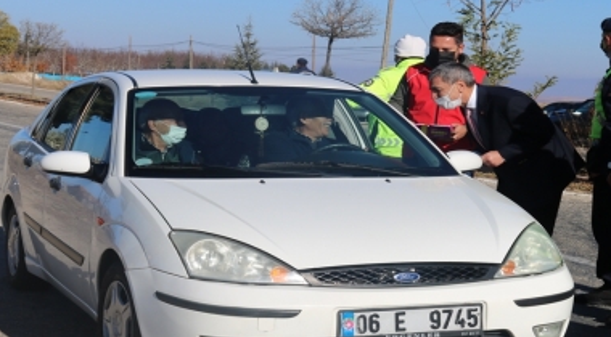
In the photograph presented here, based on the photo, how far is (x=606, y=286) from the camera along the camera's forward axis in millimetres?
7280

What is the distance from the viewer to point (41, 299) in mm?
7128

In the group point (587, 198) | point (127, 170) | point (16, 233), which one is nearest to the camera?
point (127, 170)

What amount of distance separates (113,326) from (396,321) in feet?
4.40

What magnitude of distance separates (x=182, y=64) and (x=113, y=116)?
2896 inches

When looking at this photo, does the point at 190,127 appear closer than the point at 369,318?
No

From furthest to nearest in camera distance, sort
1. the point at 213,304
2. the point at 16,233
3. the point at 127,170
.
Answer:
the point at 16,233, the point at 127,170, the point at 213,304

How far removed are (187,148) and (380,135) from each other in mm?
1101

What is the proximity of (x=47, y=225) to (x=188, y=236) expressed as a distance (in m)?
2.00

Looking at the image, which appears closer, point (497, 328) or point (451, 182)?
point (497, 328)

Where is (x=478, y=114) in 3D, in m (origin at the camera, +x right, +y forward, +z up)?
(1.03, 6.94, 0.32)

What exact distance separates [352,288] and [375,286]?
0.09 meters

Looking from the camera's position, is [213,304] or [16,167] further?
[16,167]

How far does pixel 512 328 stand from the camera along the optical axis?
4.68 m

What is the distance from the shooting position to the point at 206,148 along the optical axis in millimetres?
5597

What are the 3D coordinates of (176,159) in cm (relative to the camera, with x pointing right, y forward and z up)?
(-60, 551, 4)

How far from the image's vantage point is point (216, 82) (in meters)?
6.11

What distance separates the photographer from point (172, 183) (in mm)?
5192

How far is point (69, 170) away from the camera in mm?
5517

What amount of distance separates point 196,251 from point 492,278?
1.18m

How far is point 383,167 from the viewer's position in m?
5.74

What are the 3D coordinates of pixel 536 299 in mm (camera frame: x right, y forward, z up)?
(942, 4736, -535)

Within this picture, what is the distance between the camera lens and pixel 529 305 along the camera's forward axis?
15.5ft
